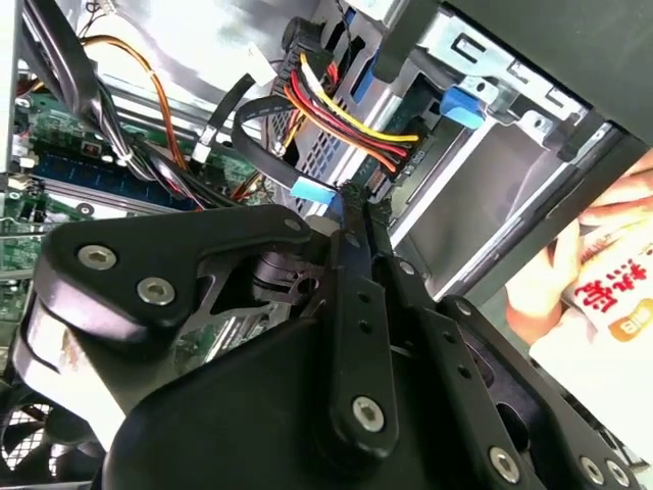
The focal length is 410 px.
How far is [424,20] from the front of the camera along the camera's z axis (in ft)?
0.379

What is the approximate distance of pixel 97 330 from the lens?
6.6 centimetres

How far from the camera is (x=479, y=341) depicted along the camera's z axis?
0.353ft

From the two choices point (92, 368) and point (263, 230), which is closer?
point (92, 368)

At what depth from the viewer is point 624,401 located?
1.897ft

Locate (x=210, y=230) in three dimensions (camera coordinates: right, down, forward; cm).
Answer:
(-2.6, -0.3, 9.2)

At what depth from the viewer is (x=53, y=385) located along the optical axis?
0.074 m

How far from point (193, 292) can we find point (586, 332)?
27.16 inches

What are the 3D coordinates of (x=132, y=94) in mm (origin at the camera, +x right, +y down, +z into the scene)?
(-127, -98, 266)

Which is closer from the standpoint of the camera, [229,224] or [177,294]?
[177,294]

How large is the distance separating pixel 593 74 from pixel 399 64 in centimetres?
7.1

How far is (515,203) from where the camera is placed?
0.693ft

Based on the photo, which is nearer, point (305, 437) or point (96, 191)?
point (305, 437)

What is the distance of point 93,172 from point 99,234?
0.226 m

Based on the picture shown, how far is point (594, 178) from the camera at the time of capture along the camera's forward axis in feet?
0.563

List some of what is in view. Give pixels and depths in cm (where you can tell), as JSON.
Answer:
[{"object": "plug", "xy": [393, 165], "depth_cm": 16.1}, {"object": "looping black wire", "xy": [246, 117]}]

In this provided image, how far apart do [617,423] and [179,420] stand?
74.3 centimetres

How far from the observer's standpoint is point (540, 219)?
18.5 cm
